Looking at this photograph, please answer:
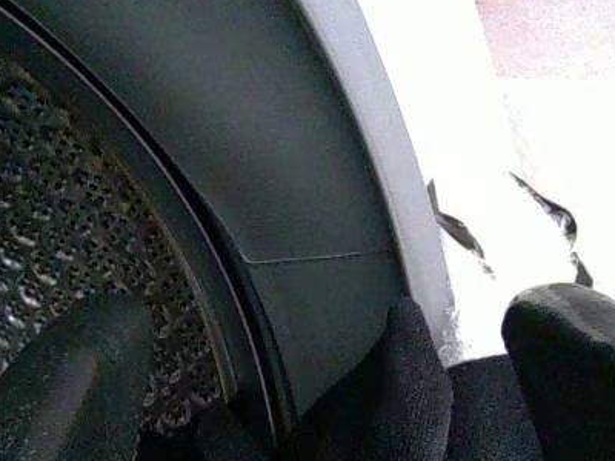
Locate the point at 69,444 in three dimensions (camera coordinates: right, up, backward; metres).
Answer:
(-0.024, -0.022, -0.062)

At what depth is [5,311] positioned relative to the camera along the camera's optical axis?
1.420 ft

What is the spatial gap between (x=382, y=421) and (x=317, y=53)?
87 mm

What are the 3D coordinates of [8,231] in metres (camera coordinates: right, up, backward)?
(-0.188, -0.001, -0.390)

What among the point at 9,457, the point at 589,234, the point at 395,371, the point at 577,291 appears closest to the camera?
the point at 9,457

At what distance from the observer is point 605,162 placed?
0.993ft

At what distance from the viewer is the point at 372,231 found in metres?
0.175

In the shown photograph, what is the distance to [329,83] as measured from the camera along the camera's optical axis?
15.8 cm

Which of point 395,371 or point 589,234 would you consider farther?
point 589,234

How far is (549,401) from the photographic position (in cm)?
8.7

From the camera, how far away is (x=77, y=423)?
6.3cm

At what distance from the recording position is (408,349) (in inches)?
5.96

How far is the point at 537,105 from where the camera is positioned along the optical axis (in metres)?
0.304

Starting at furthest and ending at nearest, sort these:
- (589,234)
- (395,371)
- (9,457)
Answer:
(589,234) → (395,371) → (9,457)

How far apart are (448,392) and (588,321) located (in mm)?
65

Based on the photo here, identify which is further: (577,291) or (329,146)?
(329,146)

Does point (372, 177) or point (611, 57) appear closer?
point (372, 177)

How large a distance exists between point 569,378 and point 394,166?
88 millimetres

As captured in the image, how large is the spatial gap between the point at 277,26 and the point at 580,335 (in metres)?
0.106

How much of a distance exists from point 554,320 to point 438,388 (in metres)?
0.058

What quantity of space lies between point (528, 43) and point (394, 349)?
28.0 cm

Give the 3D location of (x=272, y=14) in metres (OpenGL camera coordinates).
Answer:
(-0.008, 0.051, -0.152)

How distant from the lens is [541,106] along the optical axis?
303 millimetres
